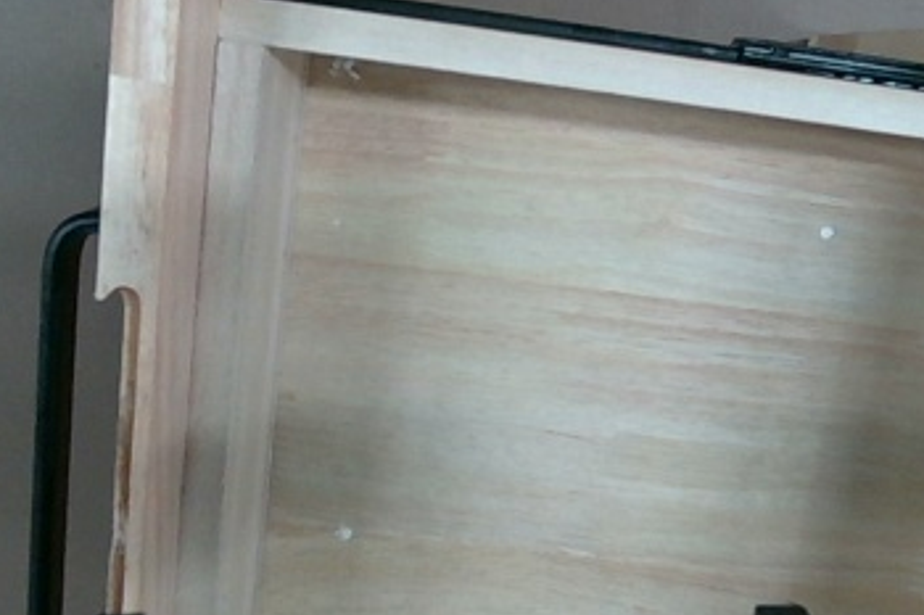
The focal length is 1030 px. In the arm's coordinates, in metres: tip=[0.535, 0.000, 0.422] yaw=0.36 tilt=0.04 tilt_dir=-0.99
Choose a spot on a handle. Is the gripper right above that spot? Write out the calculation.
Handle: at (56, 423)
Going straight down, the gripper lands at: (481, 277)
Error right in the picture ≈ -0.136 m
Error up in the picture ≈ -0.035 m
Picture right, in the arm's axes = (cos(yaw), sin(yaw)) = (cos(0.36), sin(0.36)) = (0.936, 0.352)
Picture up, in the arm's axes = (-sin(yaw), cos(yaw)) = (-0.352, 0.936)
Move = error right × picture right + error up × picture up = -0.136 × (0.936, 0.352) + (-0.035) × (-0.352, 0.936) = (-0.115, -0.081) m
Target = tip + move = (0.535, 0.000) + (-0.115, -0.081) = (0.420, -0.081) m
Length of the move = √((-0.115)² + (-0.081)²) = 0.141 m
Lined up (within 0.02 m)? 0.141 ≥ 0.02, so no
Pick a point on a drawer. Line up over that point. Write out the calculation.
Drawer: at (621, 394)
Going straight down, the gripper lands at: (481, 277)
Error right in the picture ≈ 0.051 m
Error up in the picture ≈ -0.046 m
Picture right, in the arm's axes = (cos(yaw), sin(yaw)) = (cos(0.36), sin(0.36)) = (0.936, 0.352)
Picture up, in the arm's axes = (-sin(yaw), cos(yaw)) = (-0.352, 0.936)
Move = error right × picture right + error up × picture up = 0.051 × (0.936, 0.352) + (-0.046) × (-0.352, 0.936) = (0.064, -0.025) m
Target = tip + move = (0.535, 0.000) + (0.064, -0.025) = (0.599, -0.025) m
Length of the move = √(0.064² + (-0.025)²) = 0.069 m
Lined up to begin with (within 0.02 m)? 0.069 ≥ 0.02, so no
